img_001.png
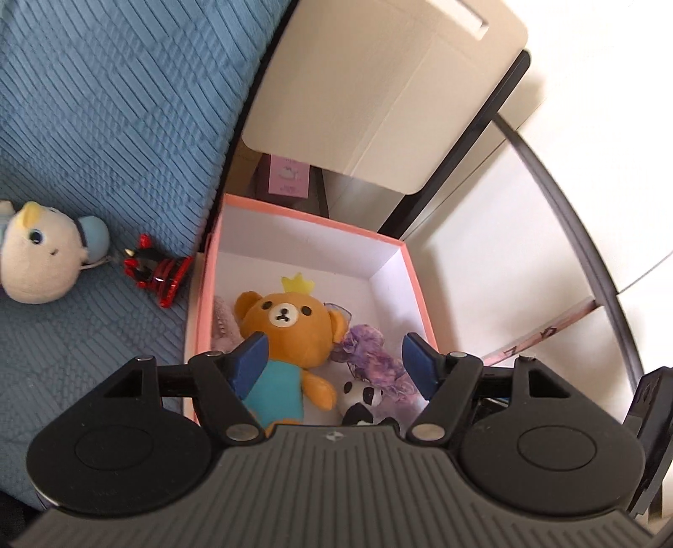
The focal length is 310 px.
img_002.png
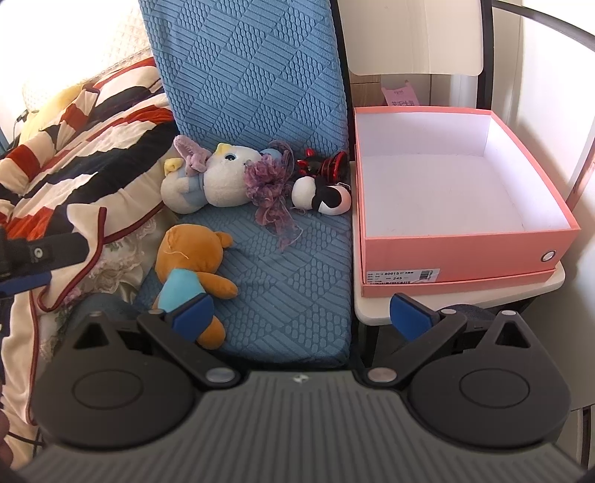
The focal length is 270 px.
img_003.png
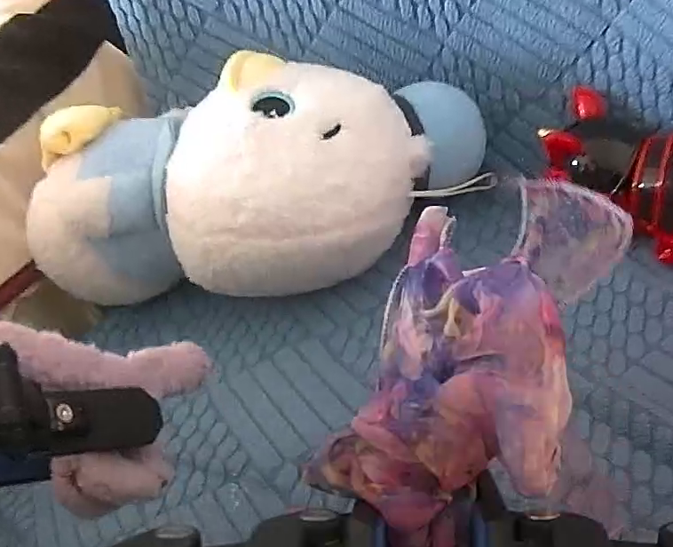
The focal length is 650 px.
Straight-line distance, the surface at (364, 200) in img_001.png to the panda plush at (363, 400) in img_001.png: 675 mm.
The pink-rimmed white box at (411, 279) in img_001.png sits 487 mm from the camera.
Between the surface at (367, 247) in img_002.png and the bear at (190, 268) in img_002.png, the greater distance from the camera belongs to the bear at (190, 268) in img_002.png.
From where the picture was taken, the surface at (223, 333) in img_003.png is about 352 mm away.
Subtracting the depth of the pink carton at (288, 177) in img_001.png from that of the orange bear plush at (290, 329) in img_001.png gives -706 mm.
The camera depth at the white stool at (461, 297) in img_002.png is 316 mm.
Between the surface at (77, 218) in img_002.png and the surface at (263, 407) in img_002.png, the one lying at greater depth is the surface at (77, 218) in img_002.png.
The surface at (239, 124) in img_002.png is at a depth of 523 mm.
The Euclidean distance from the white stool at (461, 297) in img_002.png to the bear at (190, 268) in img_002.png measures 383 mm.
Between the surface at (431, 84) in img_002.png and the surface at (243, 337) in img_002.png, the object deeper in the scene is the surface at (431, 84) in img_002.png.
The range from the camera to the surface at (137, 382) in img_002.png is 47 mm.
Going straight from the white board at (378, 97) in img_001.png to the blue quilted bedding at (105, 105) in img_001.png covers 320 mm.
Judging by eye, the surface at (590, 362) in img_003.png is 267 mm from the camera.
